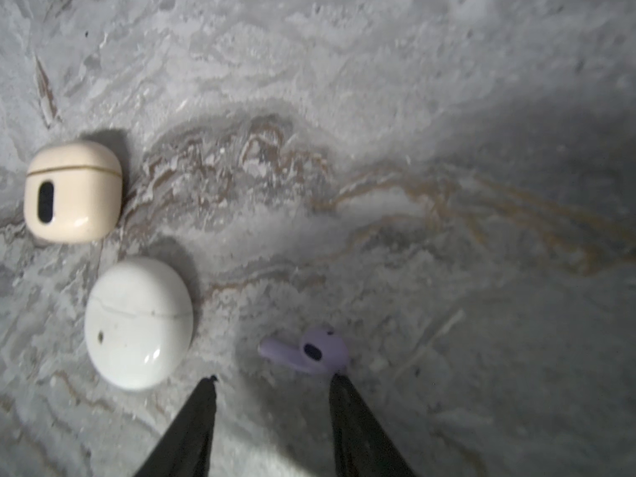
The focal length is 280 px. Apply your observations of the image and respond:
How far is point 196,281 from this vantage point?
0.12 metres

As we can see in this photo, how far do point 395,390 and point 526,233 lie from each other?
60 mm

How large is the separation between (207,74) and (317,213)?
8.2cm

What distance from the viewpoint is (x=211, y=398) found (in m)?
0.08

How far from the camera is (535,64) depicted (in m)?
0.10

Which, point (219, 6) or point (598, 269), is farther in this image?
point (219, 6)

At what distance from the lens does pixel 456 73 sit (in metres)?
0.10

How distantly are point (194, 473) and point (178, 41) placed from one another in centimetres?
16.4

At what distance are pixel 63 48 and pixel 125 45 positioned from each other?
0.178 feet

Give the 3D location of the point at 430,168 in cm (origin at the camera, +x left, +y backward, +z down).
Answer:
(-3.6, -10.0, -2.2)

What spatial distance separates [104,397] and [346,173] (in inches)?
5.86

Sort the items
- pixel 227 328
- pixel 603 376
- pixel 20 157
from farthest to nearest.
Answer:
pixel 20 157
pixel 227 328
pixel 603 376

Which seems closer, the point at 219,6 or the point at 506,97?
the point at 506,97

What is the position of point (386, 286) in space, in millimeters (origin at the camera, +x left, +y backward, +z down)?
(-22, -100, 15)

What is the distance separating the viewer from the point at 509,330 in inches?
3.64

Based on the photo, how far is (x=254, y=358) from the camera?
108 mm

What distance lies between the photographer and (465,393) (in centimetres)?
9.3

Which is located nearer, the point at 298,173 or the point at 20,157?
the point at 298,173

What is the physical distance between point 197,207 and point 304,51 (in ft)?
0.25

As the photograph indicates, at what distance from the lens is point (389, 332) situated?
0.10 meters

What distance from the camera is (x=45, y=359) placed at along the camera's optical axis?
0.13m

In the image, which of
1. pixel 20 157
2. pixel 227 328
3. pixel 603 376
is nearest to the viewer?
pixel 603 376

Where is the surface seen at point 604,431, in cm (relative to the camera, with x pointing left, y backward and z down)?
(-7.2, -8.7, 4.6)
